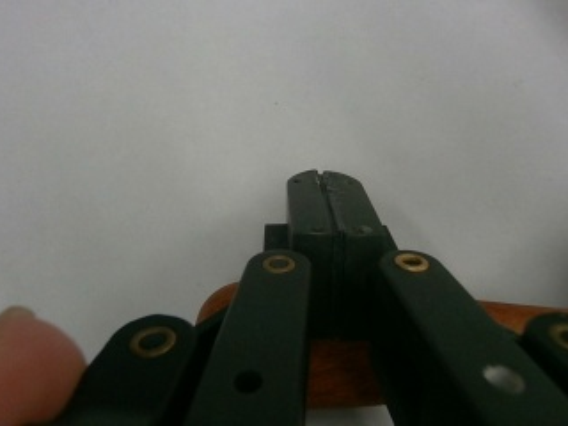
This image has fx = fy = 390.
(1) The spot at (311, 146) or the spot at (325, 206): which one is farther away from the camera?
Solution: spot at (311, 146)
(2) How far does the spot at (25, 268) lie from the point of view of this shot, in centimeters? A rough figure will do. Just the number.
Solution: 11
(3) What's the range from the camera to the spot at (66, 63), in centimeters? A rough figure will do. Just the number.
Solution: 13
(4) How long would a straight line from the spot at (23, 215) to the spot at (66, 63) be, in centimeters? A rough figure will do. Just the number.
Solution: 5
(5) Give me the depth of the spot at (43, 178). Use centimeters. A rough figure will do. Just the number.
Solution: 12
